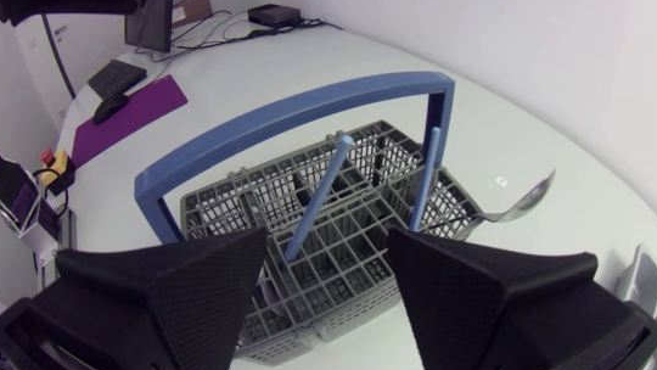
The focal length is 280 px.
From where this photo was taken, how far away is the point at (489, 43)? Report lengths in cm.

48.8 cm

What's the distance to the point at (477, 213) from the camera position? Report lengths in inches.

7.7 in

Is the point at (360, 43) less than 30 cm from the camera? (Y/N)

N

